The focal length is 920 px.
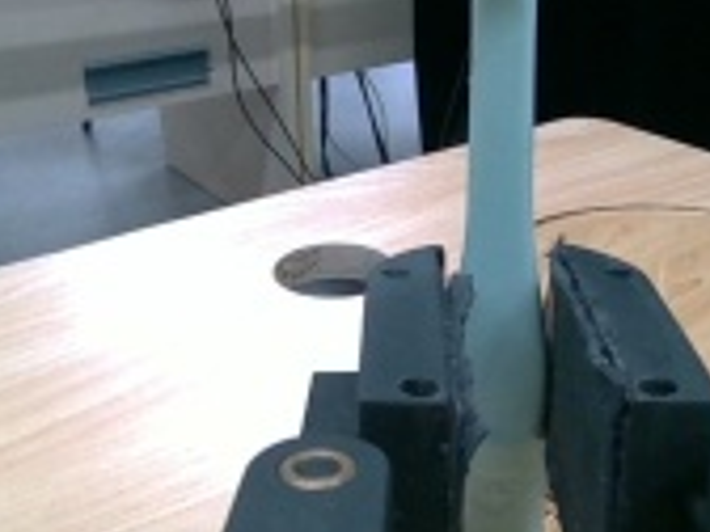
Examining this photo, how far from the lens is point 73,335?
340 millimetres

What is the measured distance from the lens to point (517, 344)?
9.6cm

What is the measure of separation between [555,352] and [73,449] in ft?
0.707

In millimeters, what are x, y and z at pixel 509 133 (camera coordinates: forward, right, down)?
(92, 16, -13)

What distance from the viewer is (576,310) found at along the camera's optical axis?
0.091m

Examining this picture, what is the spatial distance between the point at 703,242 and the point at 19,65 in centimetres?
139.4

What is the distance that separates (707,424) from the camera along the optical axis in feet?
0.246

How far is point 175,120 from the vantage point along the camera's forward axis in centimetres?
213.0

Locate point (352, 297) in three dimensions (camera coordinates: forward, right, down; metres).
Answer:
(0.361, 0.000, 0.013)

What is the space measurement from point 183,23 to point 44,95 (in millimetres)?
252

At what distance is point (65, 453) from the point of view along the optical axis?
277 mm

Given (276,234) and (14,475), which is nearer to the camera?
(14,475)

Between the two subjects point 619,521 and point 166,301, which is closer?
point 619,521

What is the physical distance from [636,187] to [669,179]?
0.072 ft

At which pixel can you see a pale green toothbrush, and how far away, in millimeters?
(505, 149), 93 millimeters

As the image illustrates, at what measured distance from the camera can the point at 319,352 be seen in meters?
0.324

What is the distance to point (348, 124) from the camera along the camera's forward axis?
72.13 inches

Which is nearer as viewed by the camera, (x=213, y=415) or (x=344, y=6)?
(x=213, y=415)
